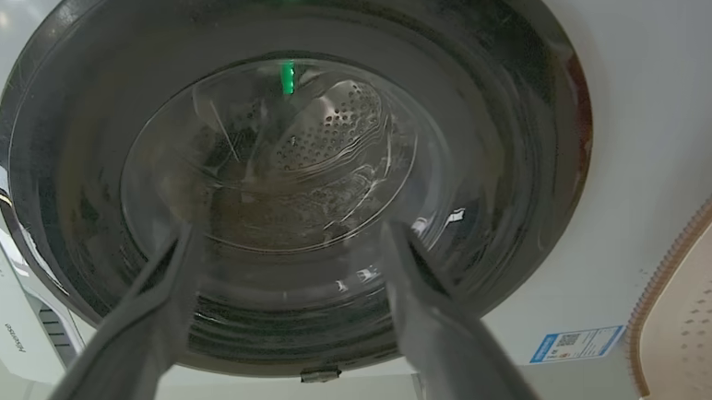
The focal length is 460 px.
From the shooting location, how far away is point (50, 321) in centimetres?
46.5

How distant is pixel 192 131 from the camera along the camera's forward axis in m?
0.387

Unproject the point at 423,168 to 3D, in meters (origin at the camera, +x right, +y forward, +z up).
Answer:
(0.061, 0.441, 0.030)

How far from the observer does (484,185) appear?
41.7cm

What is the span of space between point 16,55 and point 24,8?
0.039 meters

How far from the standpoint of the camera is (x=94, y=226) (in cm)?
36.8

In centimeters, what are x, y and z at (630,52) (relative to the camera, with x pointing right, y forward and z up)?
(22.6, 41.5, 12.3)

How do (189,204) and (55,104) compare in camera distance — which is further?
(189,204)

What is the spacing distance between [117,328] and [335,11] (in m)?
0.263

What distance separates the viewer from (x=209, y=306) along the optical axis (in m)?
0.493

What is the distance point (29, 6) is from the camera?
290 mm

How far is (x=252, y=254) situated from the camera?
502 mm

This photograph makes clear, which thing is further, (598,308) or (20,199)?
(598,308)

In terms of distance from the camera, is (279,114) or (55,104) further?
(279,114)

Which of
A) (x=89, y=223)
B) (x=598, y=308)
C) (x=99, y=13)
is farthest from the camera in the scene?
(x=598, y=308)

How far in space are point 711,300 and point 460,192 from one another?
268 millimetres

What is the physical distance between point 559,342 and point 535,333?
50 mm

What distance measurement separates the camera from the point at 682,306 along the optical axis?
1.558ft

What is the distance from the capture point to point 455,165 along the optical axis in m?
0.410

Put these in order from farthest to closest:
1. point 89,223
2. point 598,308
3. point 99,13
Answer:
point 598,308 > point 89,223 > point 99,13

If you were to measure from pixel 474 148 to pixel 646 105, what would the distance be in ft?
0.590

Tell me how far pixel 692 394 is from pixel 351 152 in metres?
0.418

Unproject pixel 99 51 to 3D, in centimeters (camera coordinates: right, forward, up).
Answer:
(-16.7, 27.8, 9.8)
